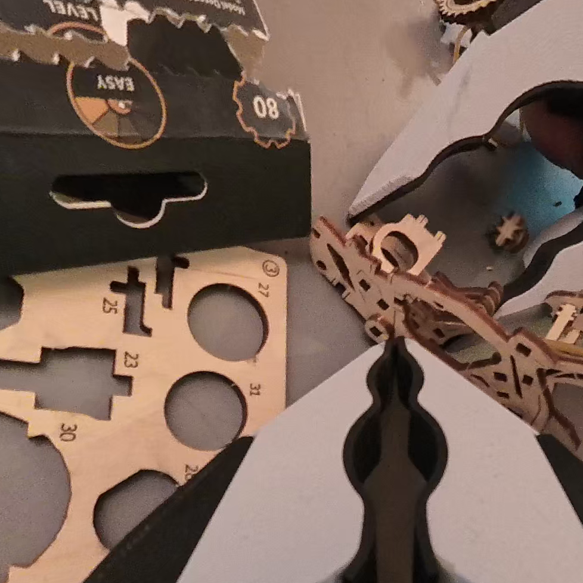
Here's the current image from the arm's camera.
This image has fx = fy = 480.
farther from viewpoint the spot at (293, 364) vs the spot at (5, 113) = spot at (293, 364)
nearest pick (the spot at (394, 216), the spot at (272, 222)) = spot at (272, 222)
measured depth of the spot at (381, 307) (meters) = 0.147
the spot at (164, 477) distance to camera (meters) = 0.115
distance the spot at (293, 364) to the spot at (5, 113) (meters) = 0.078
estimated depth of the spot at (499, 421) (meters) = 0.087
